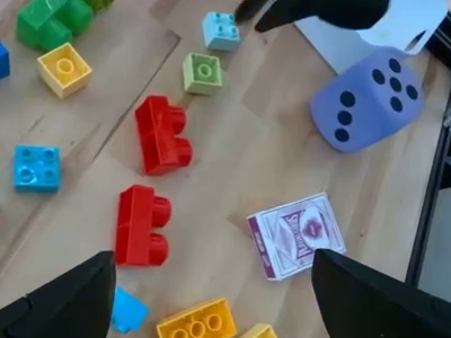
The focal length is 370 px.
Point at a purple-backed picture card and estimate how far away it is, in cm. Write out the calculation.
Position in the image: (297, 233)
Edge pixels: (285, 204), (308, 268)
Apparent size = sqrt((308 - 285)**2 + (268 - 204)**2) = 68 px
True size ~ 6.5 cm
Distance from the camera = focal length * true size / apparent size = 370 * 6.5 / 68 = 35.4 cm
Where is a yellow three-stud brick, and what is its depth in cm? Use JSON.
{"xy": [197, 330], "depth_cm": 29.7}
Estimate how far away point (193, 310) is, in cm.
29.5
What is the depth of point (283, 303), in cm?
35.3
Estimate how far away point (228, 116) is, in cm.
38.0
